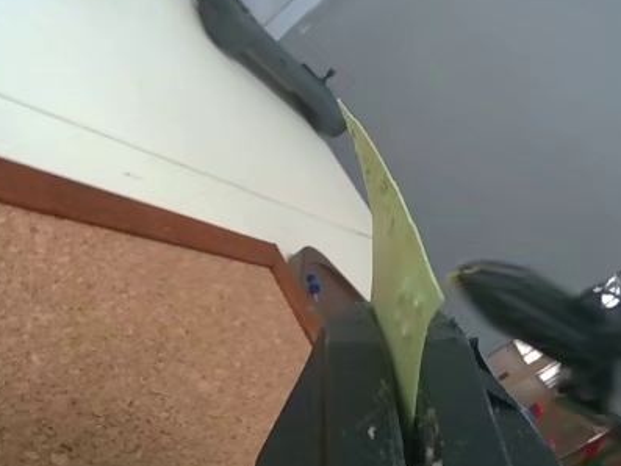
The camera's distance to the spot at x=291, y=2 is greater than its distance to the spot at x=287, y=235 by 0.428 meters.
Comparing the spot at x=160, y=222 and the spot at x=168, y=333, the more distant object is the spot at x=160, y=222.
From the lens, the spot at x=14, y=132 is about 0.231 meters away.
The spot at x=354, y=336 and the spot at x=77, y=211 differ in depth, and the closer of them is the spot at x=354, y=336.
